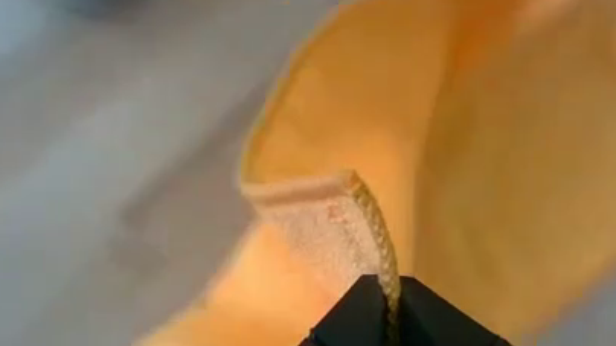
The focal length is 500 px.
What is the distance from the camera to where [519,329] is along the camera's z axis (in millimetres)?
268

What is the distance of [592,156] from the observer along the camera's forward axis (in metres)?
0.31

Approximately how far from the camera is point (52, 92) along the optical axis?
268 millimetres

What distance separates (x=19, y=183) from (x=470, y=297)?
24.2 centimetres

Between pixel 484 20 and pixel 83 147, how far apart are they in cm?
25.3

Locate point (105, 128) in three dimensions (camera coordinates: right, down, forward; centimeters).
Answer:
(-10.5, -2.3, 26.6)

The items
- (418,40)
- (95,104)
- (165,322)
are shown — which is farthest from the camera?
(418,40)

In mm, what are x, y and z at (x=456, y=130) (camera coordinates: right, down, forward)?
(91, -26, 298)

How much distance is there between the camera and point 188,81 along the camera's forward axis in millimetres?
281

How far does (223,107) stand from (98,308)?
0.12m

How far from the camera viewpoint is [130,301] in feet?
0.80

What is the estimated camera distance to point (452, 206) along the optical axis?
0.924 ft

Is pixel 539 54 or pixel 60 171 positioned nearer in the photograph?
pixel 60 171

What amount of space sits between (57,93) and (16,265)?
0.295 feet

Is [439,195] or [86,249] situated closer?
[86,249]

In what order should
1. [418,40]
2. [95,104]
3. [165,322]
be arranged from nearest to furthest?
[165,322] → [95,104] → [418,40]

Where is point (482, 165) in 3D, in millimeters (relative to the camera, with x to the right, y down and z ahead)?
(106, -5, 294)

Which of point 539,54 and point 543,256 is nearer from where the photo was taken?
point 543,256

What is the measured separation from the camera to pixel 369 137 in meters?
0.28

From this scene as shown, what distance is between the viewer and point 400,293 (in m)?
0.09

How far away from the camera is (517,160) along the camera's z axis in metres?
0.30

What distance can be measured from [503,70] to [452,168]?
82 mm

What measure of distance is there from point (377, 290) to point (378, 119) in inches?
8.01
